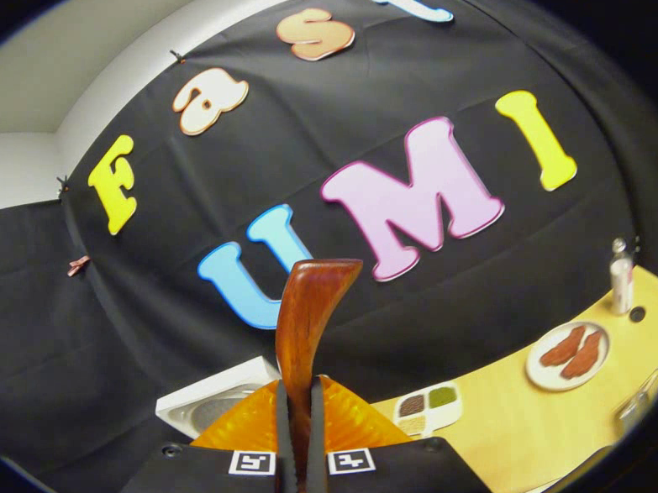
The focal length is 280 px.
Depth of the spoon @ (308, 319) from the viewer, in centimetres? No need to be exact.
11 centimetres
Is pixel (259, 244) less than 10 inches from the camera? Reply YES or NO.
NO
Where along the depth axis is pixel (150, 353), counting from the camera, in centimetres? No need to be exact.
65 centimetres
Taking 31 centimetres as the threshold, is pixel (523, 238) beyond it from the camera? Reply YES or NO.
YES
